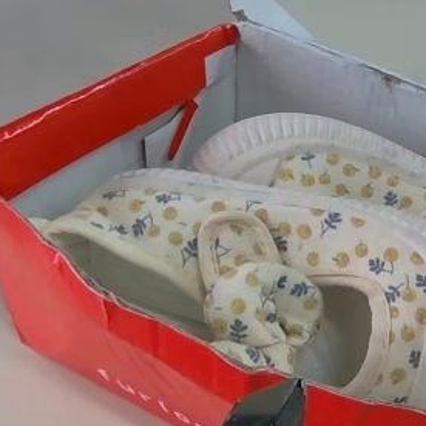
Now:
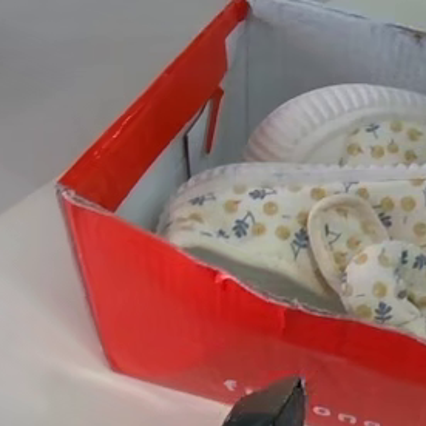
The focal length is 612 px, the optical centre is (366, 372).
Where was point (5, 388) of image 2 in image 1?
out of view
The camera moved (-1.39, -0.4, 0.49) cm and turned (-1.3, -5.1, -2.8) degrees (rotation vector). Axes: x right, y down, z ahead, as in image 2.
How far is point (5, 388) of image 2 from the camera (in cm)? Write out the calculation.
Same point in image 1: out of view, so can't triangulate
Estimated depth ≈ 21.1 cm
